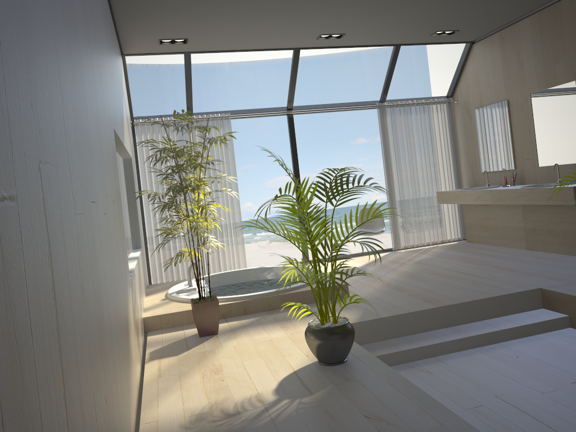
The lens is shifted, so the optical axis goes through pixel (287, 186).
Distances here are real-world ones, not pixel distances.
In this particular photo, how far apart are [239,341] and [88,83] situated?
2.22 meters

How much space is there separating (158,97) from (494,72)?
12.0 m

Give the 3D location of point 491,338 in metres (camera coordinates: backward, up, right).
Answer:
(-3.70, -1.13, 1.51)

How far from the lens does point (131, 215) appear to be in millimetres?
4907

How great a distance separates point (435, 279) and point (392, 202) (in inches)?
86.8

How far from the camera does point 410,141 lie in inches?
277

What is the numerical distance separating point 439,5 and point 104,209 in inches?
169

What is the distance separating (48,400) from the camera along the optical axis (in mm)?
885

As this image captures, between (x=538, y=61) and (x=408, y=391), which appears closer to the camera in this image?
(x=408, y=391)

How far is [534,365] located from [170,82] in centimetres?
1494

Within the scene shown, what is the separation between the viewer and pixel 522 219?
19.7 feet

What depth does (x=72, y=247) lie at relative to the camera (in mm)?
1280

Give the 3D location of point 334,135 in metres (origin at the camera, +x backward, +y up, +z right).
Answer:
(-17.29, 1.75, 1.61)

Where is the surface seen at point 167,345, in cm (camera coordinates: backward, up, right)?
(-368, -118, -89)

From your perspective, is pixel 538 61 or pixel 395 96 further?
pixel 395 96

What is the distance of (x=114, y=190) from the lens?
2717mm

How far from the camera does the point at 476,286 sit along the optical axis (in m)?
4.44

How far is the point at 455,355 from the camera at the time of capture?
3567 millimetres

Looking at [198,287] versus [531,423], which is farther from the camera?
[198,287]

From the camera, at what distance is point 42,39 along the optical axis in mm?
1188

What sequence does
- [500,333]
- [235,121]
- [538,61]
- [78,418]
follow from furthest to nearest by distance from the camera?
[235,121], [538,61], [500,333], [78,418]

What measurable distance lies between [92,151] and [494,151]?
5776 millimetres

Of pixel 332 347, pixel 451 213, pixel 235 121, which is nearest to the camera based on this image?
pixel 332 347
